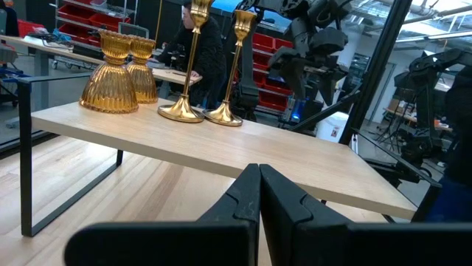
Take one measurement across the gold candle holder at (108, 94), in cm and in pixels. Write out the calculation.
Physical size ≈ 9.6 cm
Opposite edges: (106, 112), (127, 36)
Apparent size = sqrt((127 - 106)^2 + (112 - 36)^2) = 79 px
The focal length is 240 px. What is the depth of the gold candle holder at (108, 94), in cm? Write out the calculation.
Depth = focal length * physical size / apparent size = 240 * 9.6 / 79 = 29.2 cm
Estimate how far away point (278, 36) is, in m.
4.666
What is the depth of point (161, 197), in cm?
39.7
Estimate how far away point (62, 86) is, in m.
3.385
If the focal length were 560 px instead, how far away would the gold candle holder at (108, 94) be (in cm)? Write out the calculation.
Depth = focal length * physical size / apparent size = 560 * 9.6 / 79 = 68.1 cm
